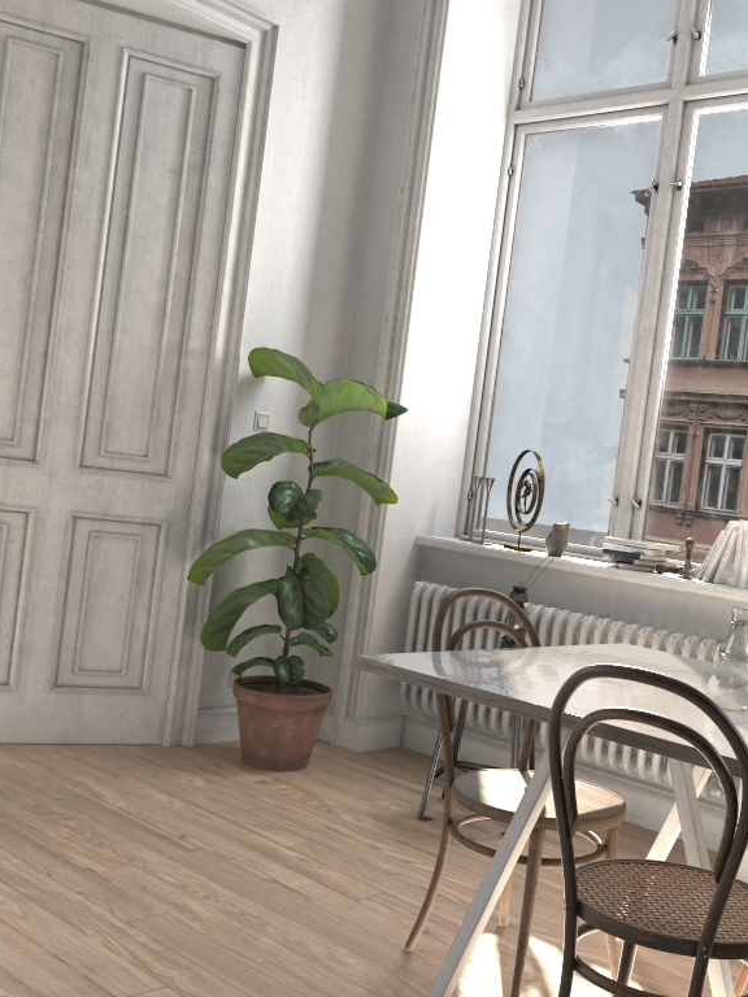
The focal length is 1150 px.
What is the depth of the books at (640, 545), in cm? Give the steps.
Edge pixels: (603, 541), (678, 551)
True size: about 29.4 cm
Apparent size = sqrt((678 - 603)^2 + (551 - 541)^2) = 76 px
Distance = focal length * true size / apparent size = 1150 * 29.4 / 76 = 444.9 cm
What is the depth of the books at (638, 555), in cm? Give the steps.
Edge pixels: (602, 553), (665, 557)
True size: about 24.5 cm
Apparent size = sqrt((665 - 602)^2 + (557 - 553)^2) = 63 px
Distance = focal length * true size / apparent size = 1150 * 24.5 / 63 = 447.2 cm
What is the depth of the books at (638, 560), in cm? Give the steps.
Edge pixels: (603, 558), (663, 562)
True size: about 23.4 cm
Apparent size = sqrt((663 - 603)^2 + (562 - 558)^2) = 60 px
Distance = focal length * true size / apparent size = 1150 * 23.4 / 60 = 448.5 cm
